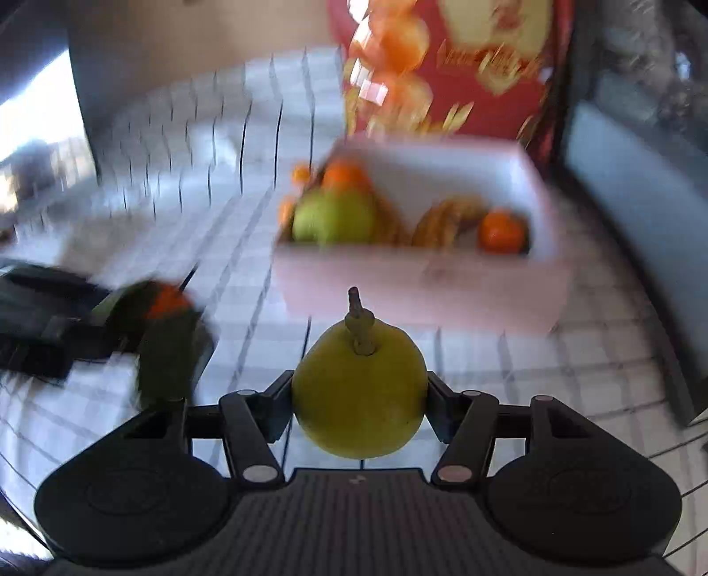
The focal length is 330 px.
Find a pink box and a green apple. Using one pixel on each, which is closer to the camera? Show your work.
Pink box: pixel (468, 289), depth ≈ 19.3 cm
Green apple: pixel (328, 216), depth ≈ 21.3 cm
Compare the depths: 19.3 < 21.3
Closer: pink box
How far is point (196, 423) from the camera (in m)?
0.076
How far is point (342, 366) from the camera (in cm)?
10.0
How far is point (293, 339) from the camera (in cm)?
23.7
